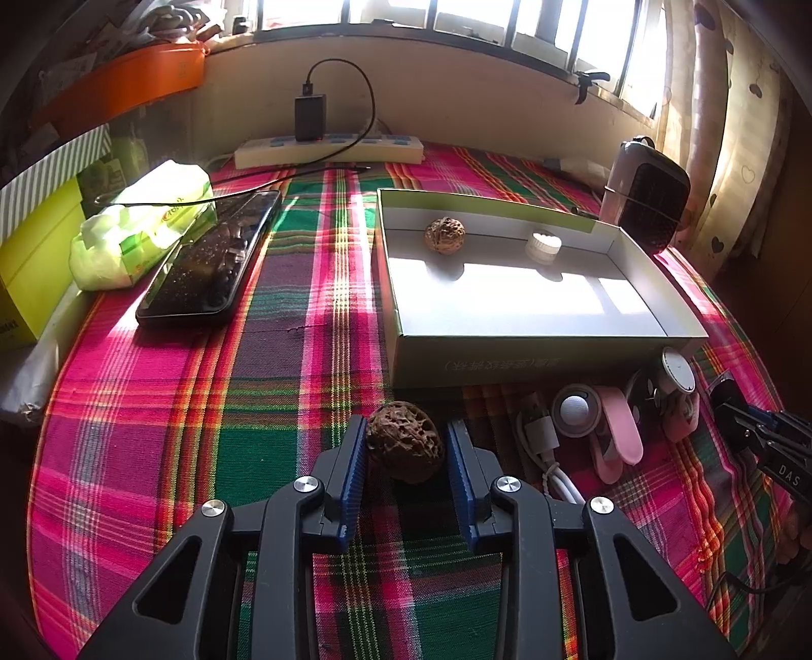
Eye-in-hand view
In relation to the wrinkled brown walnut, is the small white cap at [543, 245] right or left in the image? right
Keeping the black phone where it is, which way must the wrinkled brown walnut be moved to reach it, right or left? left
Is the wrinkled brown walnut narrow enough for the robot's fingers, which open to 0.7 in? Nope
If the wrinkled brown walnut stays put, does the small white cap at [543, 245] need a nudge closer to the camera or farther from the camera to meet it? closer
